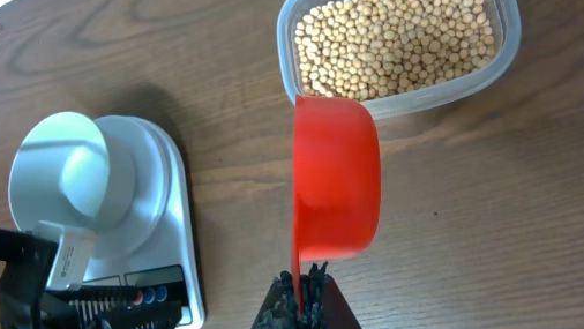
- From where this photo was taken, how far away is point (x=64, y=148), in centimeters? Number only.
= 35.8
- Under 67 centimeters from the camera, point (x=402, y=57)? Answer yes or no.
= yes
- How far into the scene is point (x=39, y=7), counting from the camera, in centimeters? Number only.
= 50.4
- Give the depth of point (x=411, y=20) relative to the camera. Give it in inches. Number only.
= 11.0
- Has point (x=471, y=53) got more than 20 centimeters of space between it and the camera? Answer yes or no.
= yes
